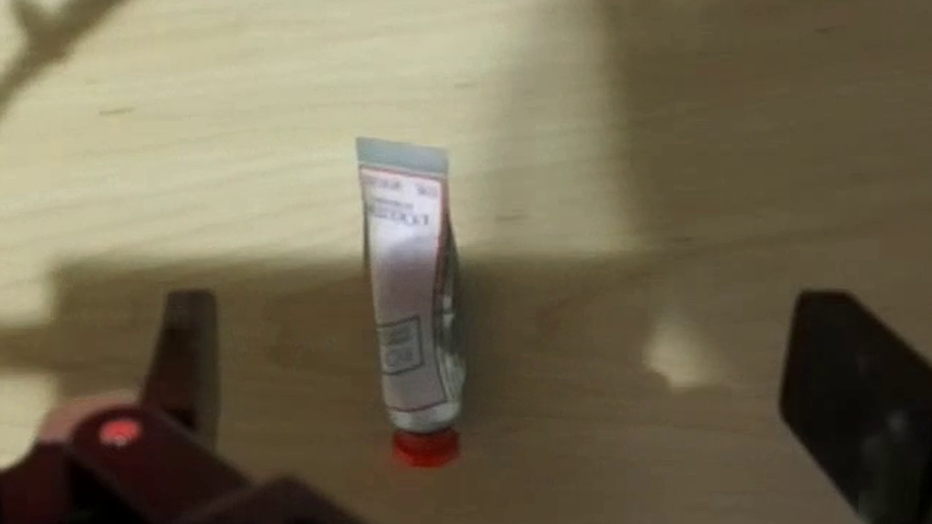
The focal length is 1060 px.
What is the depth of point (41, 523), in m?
0.110
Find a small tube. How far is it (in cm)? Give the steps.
Position in the image: (410, 298)
Opposite edges: (400, 143), (432, 467)
Apparent span = sqrt((432 - 400)^2 + (467 - 143)^2) = 326 px
True span ≈ 8.2 cm
Depth = focal length * true span / apparent span = 1060 * 8.2 / 326 = 26.7 cm
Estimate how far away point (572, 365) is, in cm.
26.6
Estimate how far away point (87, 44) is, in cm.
25.9
